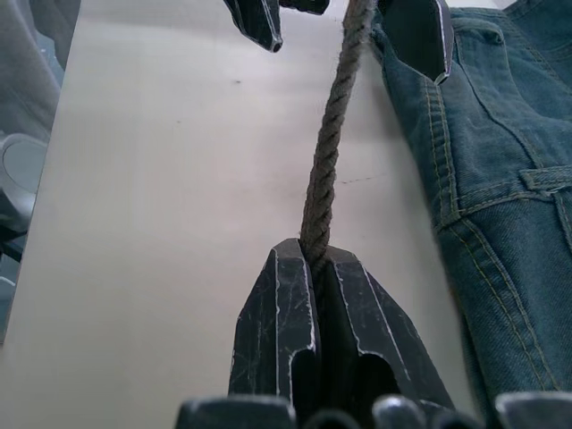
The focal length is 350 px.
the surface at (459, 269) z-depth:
17.7 centimeters
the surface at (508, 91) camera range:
26.3 centimeters
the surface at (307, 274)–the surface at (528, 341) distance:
13.9 centimeters
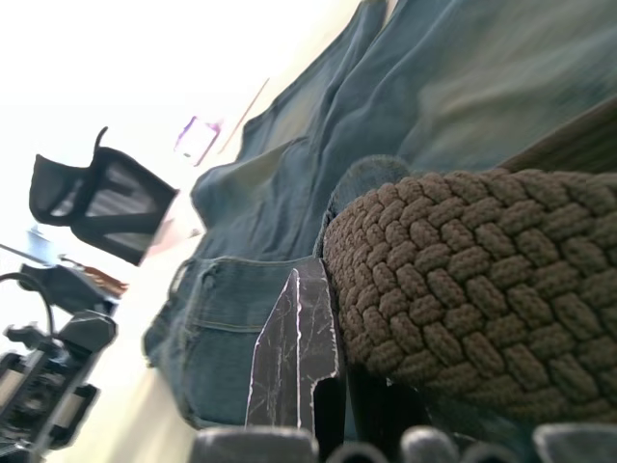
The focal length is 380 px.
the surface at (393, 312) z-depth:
6.1 centimeters
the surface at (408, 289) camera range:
6.1 centimeters
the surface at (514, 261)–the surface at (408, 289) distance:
1.6 centimeters
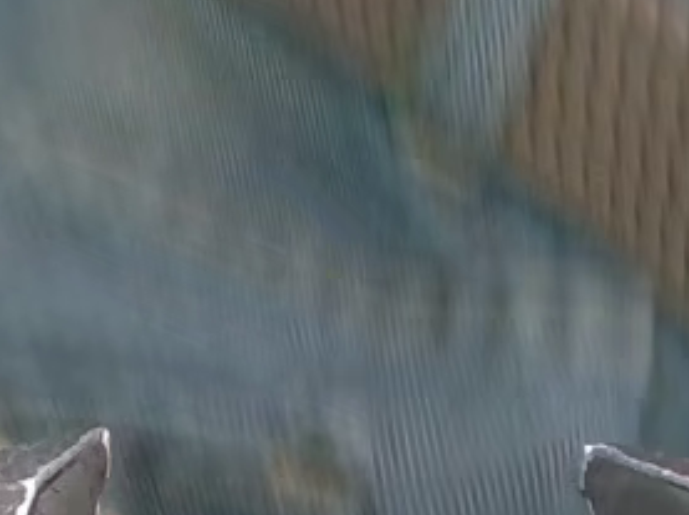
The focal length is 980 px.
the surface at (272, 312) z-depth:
12.9 centimeters
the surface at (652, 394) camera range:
12.6 centimeters
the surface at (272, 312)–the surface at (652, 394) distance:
5.0 centimeters
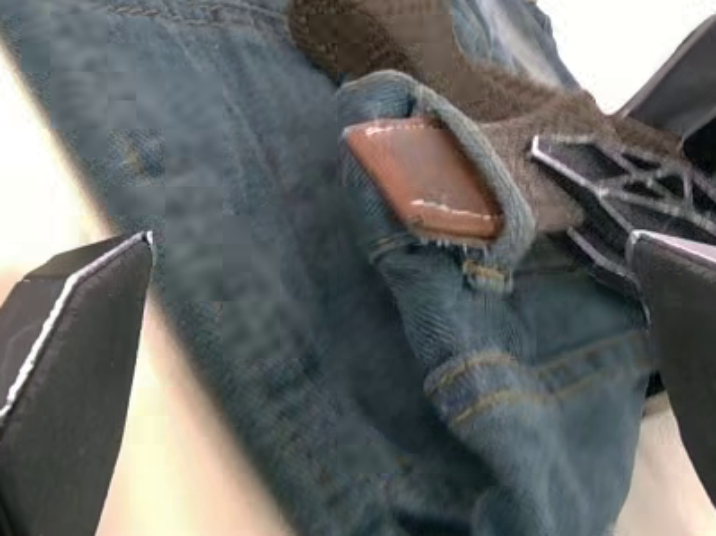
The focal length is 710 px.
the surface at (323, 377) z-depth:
13.4 centimeters
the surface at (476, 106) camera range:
19.9 centimeters
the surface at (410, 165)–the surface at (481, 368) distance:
4.2 centimeters
